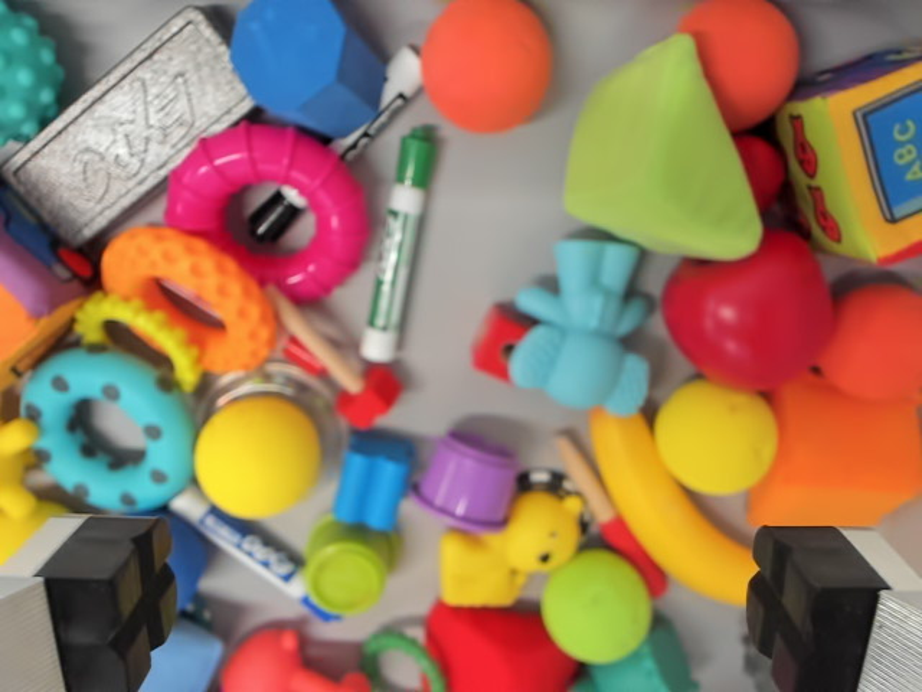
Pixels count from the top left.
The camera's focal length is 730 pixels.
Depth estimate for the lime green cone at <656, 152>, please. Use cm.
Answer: 30.3 centimeters
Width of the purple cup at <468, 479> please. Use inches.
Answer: 1.9 inches
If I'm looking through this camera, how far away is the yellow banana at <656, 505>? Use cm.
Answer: 40.1 centimeters
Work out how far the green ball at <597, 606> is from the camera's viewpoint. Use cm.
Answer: 39.9 centimeters
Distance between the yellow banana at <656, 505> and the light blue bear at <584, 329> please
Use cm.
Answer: 11.0 centimeters
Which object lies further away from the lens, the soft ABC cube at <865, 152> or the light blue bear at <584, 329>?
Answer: the light blue bear
